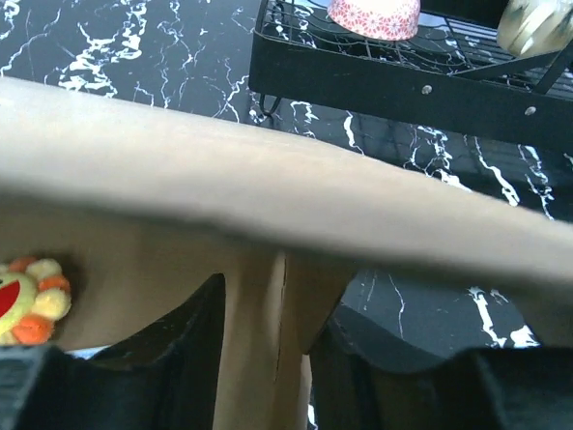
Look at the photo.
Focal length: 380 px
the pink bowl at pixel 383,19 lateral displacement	Right 14 cm
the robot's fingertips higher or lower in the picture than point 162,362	Higher
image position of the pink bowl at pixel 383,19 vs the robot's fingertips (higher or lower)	Higher
